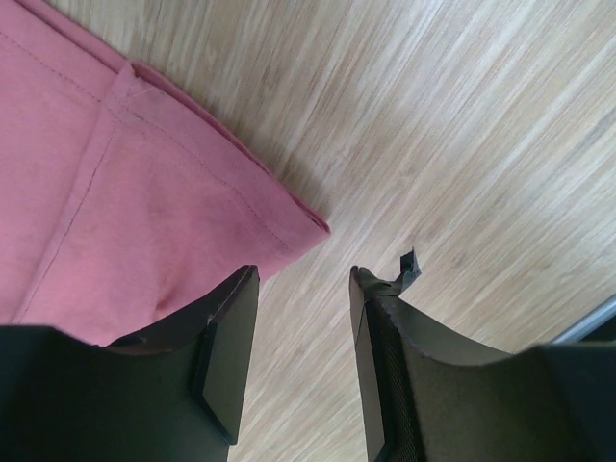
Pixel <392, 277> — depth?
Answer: 19.8 cm
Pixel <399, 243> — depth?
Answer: 18.4 cm
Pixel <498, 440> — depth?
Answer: 4.2 cm
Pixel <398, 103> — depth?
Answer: 14.6 cm
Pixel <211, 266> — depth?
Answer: 19.0 cm
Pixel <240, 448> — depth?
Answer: 31.1 cm
